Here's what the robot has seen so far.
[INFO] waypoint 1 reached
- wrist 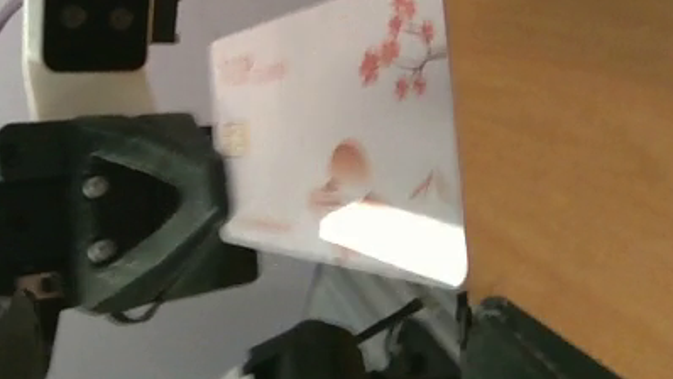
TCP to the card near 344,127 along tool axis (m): 0.045
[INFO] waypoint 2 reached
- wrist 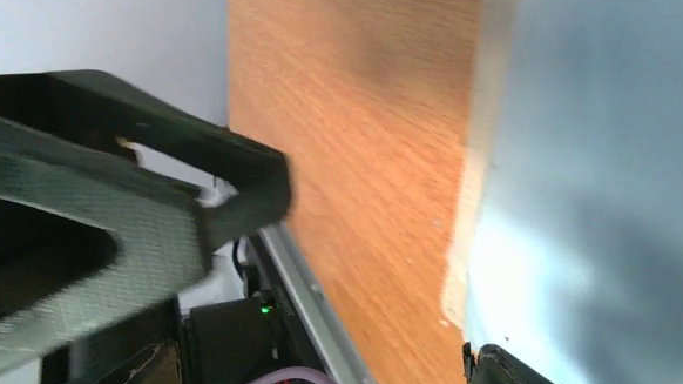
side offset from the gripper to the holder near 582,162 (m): 0.055 right
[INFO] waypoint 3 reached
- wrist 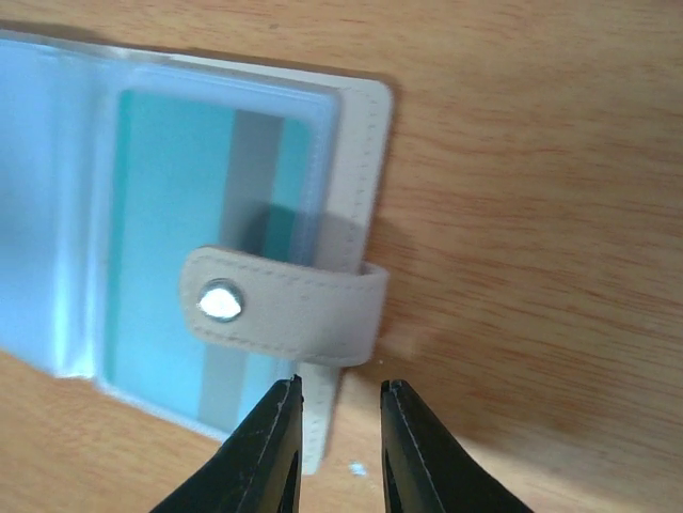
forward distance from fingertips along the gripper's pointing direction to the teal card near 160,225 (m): 0.030
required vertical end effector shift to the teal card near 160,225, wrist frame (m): 0.031 up
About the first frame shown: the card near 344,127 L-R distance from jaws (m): 0.018 right
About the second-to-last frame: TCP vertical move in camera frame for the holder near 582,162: up
